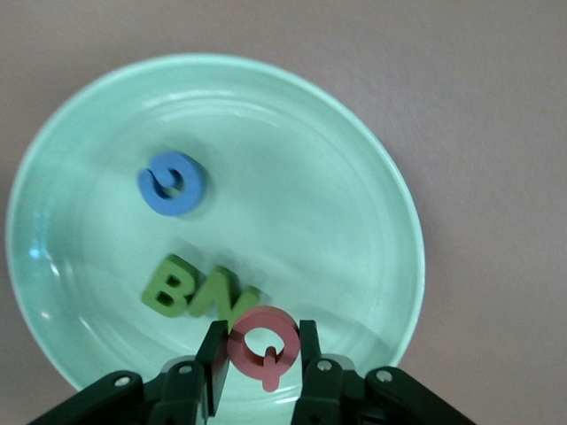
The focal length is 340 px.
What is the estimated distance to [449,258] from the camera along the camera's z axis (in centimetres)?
17.5

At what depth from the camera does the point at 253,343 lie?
0.19 meters

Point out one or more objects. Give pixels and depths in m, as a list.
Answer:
- mint plate (372, 177): 0.156 m

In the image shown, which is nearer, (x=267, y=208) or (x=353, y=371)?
(x=353, y=371)

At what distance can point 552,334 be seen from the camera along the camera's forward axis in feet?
0.59

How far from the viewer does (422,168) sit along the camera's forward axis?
16.6 cm

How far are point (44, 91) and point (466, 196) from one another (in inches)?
8.51

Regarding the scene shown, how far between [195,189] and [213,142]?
2.4cm

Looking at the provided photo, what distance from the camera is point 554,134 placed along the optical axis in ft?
0.52

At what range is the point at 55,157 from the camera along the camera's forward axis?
6.23 inches

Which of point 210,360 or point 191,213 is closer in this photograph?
point 210,360

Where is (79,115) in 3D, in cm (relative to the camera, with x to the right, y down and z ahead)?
(-9.2, -4.4, 15.1)

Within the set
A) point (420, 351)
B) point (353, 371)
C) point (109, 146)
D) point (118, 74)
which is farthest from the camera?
point (420, 351)

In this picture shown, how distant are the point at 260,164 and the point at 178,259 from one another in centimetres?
6.6

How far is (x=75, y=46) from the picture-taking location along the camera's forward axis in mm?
164

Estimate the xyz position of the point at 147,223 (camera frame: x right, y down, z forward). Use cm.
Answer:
(-7.2, 0.5, 17.8)

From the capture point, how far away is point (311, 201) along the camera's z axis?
0.554 ft
